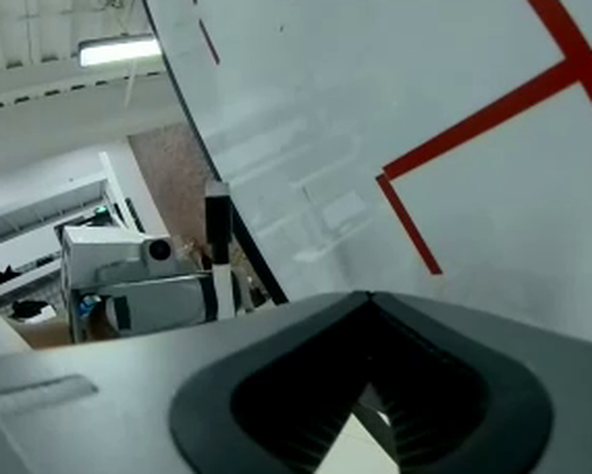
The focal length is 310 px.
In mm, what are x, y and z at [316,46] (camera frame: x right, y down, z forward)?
(9, -125, 185)

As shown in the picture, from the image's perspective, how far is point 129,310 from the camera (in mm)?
192

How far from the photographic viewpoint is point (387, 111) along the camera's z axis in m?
0.166

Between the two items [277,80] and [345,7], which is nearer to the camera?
[345,7]

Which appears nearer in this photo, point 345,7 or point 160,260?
point 345,7

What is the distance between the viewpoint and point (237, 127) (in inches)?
14.34

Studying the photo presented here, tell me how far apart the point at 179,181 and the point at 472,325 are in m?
5.357

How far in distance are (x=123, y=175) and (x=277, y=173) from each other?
20.469 ft

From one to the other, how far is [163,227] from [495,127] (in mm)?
6527

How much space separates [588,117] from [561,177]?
31 mm

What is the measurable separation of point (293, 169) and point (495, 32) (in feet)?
0.736

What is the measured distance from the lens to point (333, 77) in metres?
0.189

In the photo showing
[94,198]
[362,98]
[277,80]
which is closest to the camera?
[362,98]

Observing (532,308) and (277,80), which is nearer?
(532,308)

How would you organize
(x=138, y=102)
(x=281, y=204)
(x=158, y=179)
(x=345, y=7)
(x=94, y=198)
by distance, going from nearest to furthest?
(x=345, y=7) < (x=281, y=204) < (x=94, y=198) < (x=138, y=102) < (x=158, y=179)

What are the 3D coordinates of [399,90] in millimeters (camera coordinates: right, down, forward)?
(55, -78, 151)

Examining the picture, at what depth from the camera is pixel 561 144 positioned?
0.097 metres

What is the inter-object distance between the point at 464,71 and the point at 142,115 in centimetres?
313.8

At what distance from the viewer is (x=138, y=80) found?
8.688ft

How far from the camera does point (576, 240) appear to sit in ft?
0.375

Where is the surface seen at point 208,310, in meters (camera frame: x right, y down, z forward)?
(-0.049, 0.042, 0.187)

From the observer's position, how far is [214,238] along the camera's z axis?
0.171 m

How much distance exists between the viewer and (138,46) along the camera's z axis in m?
1.686
